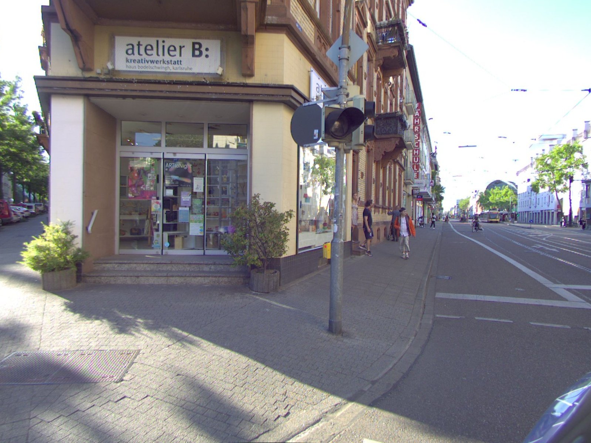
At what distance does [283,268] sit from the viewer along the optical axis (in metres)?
6.66

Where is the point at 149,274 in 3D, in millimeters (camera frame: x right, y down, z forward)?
(-2581, 893, 6339)

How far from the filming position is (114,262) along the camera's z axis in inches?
258

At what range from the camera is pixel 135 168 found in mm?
7592

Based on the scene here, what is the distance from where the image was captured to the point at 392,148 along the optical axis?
52.7 feet

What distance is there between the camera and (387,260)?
10942 millimetres

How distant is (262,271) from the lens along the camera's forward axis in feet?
21.0

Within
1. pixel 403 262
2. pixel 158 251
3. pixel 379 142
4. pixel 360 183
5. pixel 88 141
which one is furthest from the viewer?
pixel 379 142

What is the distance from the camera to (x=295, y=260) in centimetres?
720

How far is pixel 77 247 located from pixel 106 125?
2410mm

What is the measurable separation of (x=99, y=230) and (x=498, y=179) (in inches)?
1971

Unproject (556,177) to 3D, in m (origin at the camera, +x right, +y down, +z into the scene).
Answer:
(48.30, -7.96, 70.94)

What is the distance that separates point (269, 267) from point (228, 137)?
200 inches

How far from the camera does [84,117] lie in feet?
20.2

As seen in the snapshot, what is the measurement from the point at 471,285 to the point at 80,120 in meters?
8.61

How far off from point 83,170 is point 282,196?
351 centimetres

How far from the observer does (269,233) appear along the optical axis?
6118mm

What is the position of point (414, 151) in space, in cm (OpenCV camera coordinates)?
(1037, -591, 3259)

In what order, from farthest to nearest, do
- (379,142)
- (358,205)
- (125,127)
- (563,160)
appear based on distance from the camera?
(563,160) → (379,142) → (358,205) → (125,127)

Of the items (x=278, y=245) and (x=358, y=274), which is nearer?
(x=278, y=245)

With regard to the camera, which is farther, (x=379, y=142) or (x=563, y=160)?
(x=563, y=160)

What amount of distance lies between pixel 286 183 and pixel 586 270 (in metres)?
9.33

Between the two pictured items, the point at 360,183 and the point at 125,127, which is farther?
the point at 360,183
